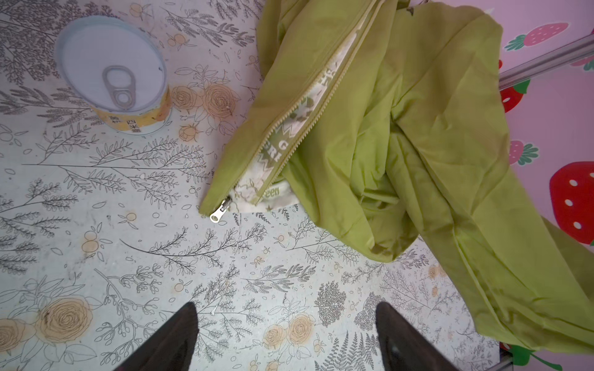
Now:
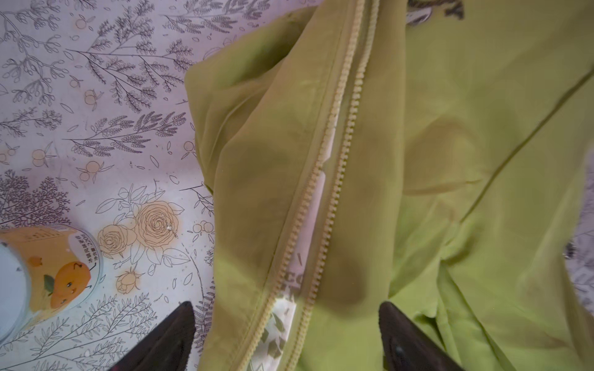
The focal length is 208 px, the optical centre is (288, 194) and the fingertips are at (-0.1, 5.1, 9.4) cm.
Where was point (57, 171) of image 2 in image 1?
[149, 27]
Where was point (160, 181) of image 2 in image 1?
[228, 73]
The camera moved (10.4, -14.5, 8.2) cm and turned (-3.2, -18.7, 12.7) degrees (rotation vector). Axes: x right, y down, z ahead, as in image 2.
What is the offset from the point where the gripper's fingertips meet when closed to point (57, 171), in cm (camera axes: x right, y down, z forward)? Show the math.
Same point in image 1: (149, 27)
Lens distortion: small
Corrected for the turn = (149, 27) rotated by (3.2, 18.7, -12.7) degrees = (200, 61)
Disparity in x = 200 − 57 = 143 px
Pixels from centre = 200 − 288 = -88 px
Depth = (focal length × move right − pixels from centre × move ahead) ÷ disparity = (208 × 10.4 − (-88) × 8.2) ÷ 143 = (2163.2 − (-721.6)) ÷ 143 = 2884.8 ÷ 143 = 20.2 cm
Right of the camera = (x − centre x) × depth ÷ focal length = (57 − 288) × 20.2 ÷ 208 = -22.4 cm
Down from the camera = (y − centre y) × depth ÷ focal length = (171 − 194) × 20.2 ÷ 208 = -2.2 cm
Offset = (right, down, depth) − fingertips = (-22.4, -2.2, 20.2) − (-0.1, 5.1, 9.4) = (-22.3, -7.3, 10.8) cm
Would closing now pinch that exact spot? no
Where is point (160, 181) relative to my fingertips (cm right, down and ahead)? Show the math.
Same point in image 1: (228, 73)
Lens distortion: small
Corrected for the turn = (228, 73) rotated by (3.2, 18.7, -12.7) degrees = (271, 73)
Disparity in x = 271 − 160 = 111 px
Pixels from centre = 271 − 288 = -17 px
Depth = (focal length × move right − pixels from centre × move ahead) ÷ disparity = (208 × 10.4 − (-17) × 8.2) ÷ 111 = (2163.2 − (-139.4)) ÷ 111 = 2302.6 ÷ 111 = 20.7 cm
Right of the camera = (x − centre x) × depth ÷ focal length = (160 − 288) × 20.7 ÷ 208 = -12.7 cm
Down from the camera = (y − centre y) × depth ÷ focal length = (181 − 194) × 20.7 ÷ 208 = -1.3 cm
Offset = (right, down, depth) − fingertips = (-12.7, -1.3, 20.7) − (-0.1, 5.1, 9.4) = (-12.6, -6.4, 11.3) cm
Would closing now pinch that exact spot? no
